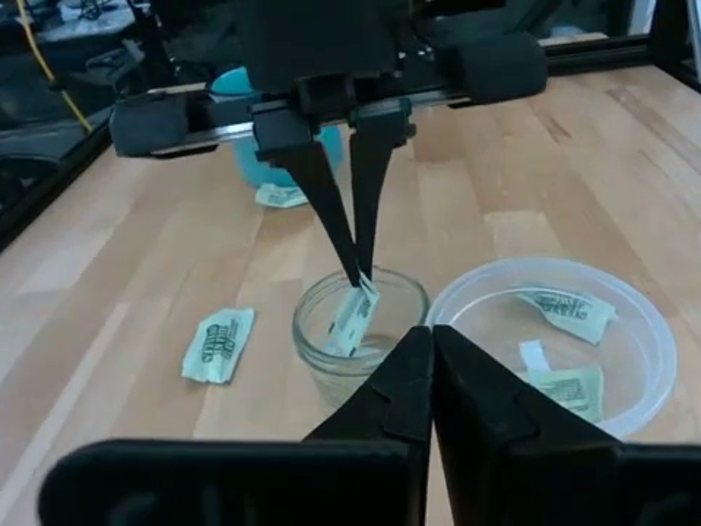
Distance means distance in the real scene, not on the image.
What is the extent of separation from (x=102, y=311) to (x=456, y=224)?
0.272m

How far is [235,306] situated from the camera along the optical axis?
33.7 centimetres

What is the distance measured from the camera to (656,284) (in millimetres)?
288

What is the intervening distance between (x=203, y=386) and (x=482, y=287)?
0.561ft

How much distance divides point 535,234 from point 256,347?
21.7 centimetres

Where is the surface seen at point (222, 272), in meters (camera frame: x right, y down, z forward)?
(-0.097, 0.007, 0.372)

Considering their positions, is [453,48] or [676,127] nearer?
[453,48]

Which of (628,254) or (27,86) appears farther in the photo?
(27,86)

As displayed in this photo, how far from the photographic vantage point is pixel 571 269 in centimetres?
23.5

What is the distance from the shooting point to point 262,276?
359 mm

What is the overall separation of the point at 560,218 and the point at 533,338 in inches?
5.25

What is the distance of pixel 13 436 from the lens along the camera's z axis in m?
0.278

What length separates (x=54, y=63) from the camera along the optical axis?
5.522 ft

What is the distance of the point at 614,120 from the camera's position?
47.7 cm

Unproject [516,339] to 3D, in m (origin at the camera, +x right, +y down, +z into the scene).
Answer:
(0.097, 0.045, 0.268)

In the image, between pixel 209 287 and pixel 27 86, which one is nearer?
pixel 209 287

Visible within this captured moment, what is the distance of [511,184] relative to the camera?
40.7cm
